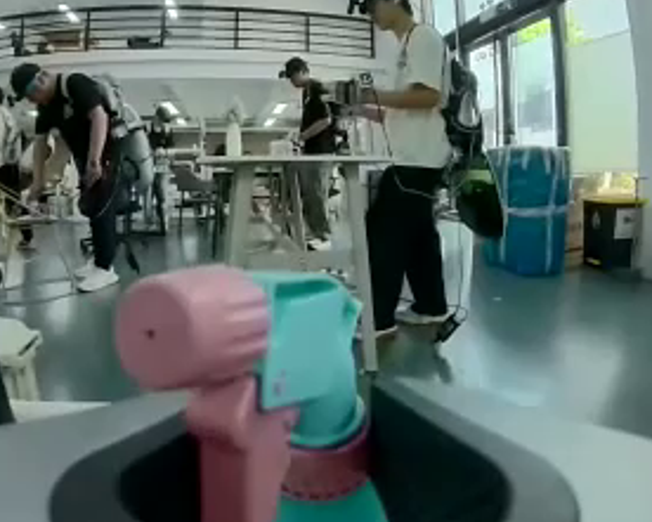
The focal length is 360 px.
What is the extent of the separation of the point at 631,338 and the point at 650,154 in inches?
59.86

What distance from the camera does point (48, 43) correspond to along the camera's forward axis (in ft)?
14.220

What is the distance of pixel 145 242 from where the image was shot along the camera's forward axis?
3.309m

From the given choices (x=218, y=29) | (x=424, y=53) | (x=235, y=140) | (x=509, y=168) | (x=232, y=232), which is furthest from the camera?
(x=218, y=29)

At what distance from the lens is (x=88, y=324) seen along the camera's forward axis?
5.033 ft

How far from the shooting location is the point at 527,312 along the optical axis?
167.4 cm

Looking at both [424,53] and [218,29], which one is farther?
[218,29]

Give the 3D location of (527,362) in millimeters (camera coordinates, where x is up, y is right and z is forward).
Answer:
(-404, 764, 1253)

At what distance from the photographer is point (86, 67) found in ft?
14.422

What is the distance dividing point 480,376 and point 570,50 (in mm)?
3181

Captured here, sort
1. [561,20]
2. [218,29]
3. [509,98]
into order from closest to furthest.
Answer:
[561,20] < [509,98] < [218,29]

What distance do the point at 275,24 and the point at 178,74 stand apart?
1.810m

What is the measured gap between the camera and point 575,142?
2744 millimetres

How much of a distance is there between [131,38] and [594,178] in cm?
648.6

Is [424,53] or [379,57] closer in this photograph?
[424,53]

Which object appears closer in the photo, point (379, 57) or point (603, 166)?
point (603, 166)

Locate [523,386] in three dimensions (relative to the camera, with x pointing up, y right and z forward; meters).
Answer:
(-0.445, 0.671, 1.125)

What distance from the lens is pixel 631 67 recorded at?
2032 millimetres

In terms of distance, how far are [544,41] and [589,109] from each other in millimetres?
894

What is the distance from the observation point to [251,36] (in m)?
5.054

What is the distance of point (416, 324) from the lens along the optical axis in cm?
163.4

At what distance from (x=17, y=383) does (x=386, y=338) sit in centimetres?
128.0

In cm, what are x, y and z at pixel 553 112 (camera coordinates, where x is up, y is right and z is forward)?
(136.7, 219.9, 286.7)
